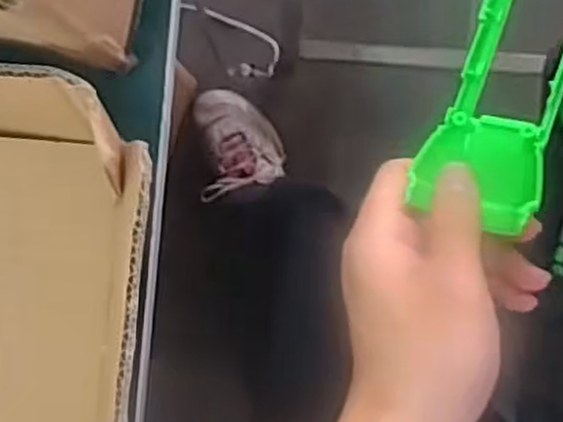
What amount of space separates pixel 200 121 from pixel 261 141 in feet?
0.300

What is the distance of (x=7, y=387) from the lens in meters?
0.352

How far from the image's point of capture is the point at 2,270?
343 millimetres

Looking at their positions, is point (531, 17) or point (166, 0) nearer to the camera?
point (166, 0)

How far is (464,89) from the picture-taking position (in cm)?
34.0

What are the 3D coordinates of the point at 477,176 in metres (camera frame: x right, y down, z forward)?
(0.083, -0.015, 0.337)

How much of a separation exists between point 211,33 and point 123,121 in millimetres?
780

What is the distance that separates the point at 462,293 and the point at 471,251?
0.063 ft

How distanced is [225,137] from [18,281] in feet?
2.289

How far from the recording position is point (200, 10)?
1.066 metres

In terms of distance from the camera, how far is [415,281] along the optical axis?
310 millimetres

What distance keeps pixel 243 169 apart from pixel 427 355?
0.724 meters

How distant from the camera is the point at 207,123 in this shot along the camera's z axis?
41.22 inches

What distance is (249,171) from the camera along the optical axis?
39.85 inches

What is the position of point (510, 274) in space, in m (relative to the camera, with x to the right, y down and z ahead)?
(0.098, 0.027, 0.349)

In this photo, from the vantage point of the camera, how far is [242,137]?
1.031 metres

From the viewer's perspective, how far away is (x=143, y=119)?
1.103 feet

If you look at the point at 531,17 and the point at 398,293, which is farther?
the point at 531,17

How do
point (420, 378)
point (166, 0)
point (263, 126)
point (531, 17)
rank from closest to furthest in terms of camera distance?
point (420, 378), point (166, 0), point (531, 17), point (263, 126)

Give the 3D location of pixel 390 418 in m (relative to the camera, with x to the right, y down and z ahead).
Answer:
(0.041, 0.080, 0.306)

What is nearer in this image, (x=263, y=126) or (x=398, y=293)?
(x=398, y=293)

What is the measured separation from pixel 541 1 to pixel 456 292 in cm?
46.0

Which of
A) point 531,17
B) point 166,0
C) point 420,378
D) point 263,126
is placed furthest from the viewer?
point 263,126
